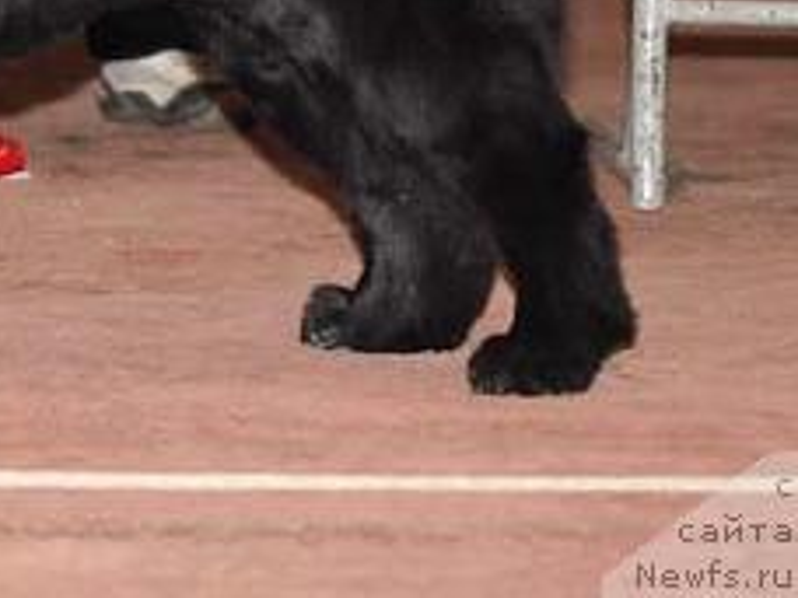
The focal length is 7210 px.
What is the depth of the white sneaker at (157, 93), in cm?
993.5
